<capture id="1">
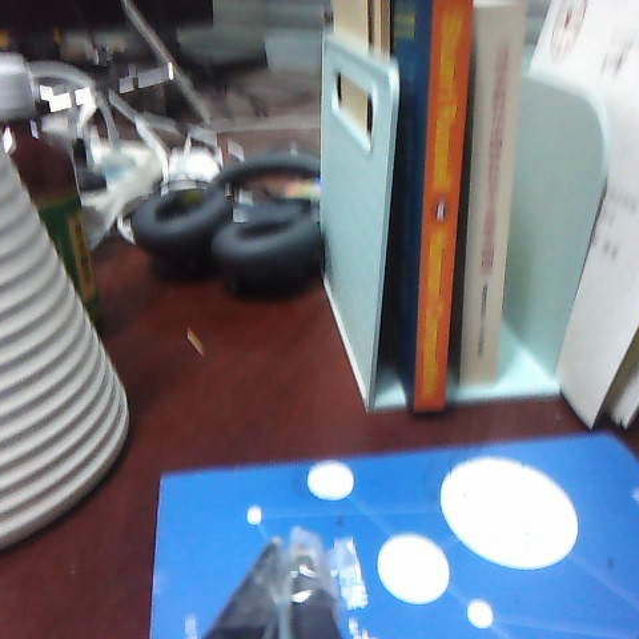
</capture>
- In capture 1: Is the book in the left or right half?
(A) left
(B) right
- B
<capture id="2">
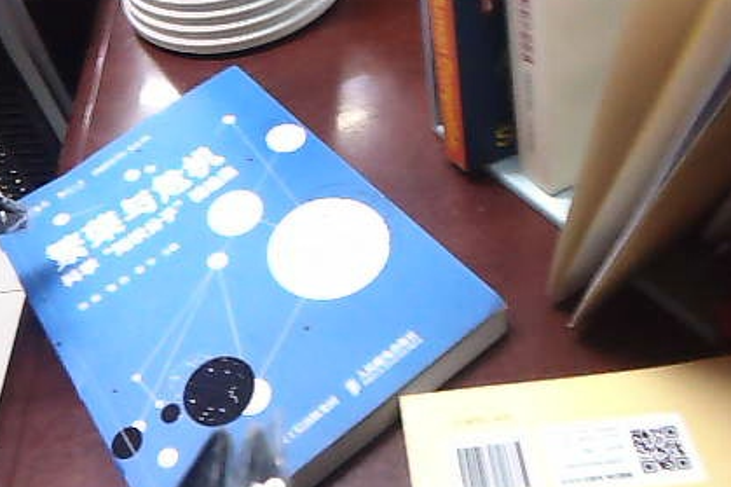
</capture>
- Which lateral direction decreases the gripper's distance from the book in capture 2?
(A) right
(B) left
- B
